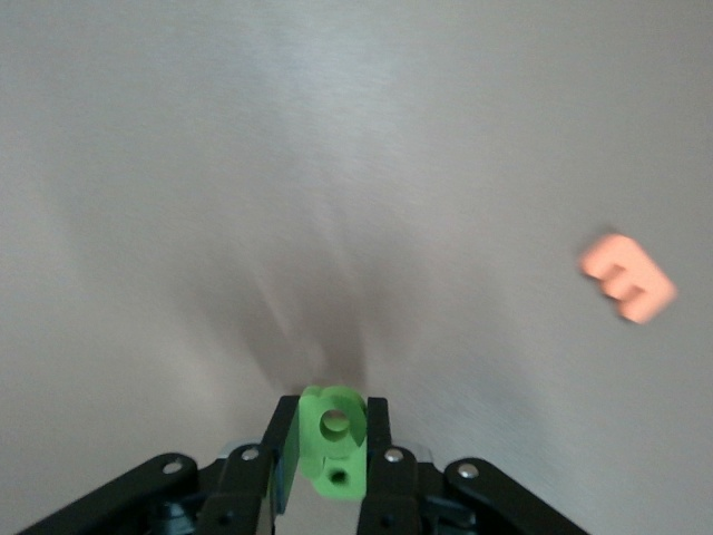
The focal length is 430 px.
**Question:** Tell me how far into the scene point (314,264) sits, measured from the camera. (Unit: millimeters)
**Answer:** 168 millimeters

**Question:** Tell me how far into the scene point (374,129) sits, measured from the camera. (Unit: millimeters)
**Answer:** 161 millimeters

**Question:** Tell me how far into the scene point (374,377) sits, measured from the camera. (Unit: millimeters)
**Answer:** 173 millimeters

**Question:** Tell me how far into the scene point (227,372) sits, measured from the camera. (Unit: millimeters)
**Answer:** 174 millimeters

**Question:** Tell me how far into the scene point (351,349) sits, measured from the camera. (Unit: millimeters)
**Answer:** 172 millimeters

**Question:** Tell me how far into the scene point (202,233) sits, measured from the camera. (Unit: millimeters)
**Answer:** 167 millimeters

